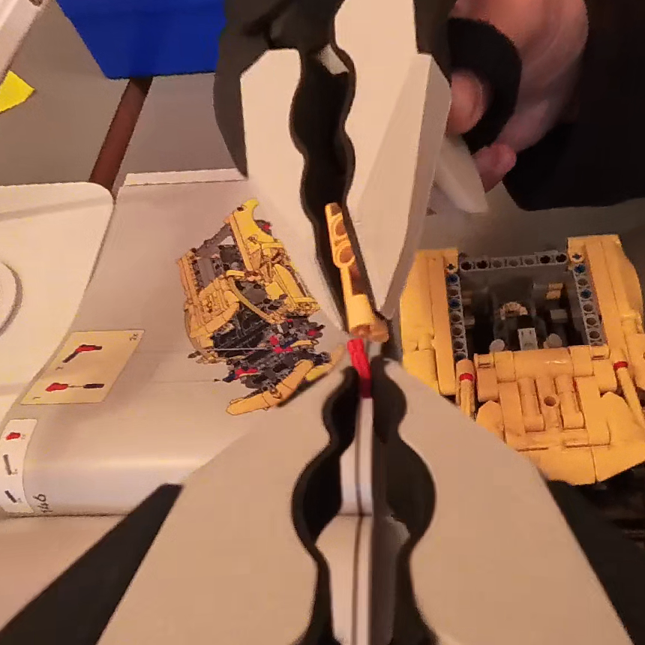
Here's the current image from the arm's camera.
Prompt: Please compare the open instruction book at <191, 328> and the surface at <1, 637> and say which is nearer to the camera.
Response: surface at <1, 637>

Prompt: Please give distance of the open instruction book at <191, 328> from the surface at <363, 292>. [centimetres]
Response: 23.2

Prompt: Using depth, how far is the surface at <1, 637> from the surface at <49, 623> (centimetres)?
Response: 0.5

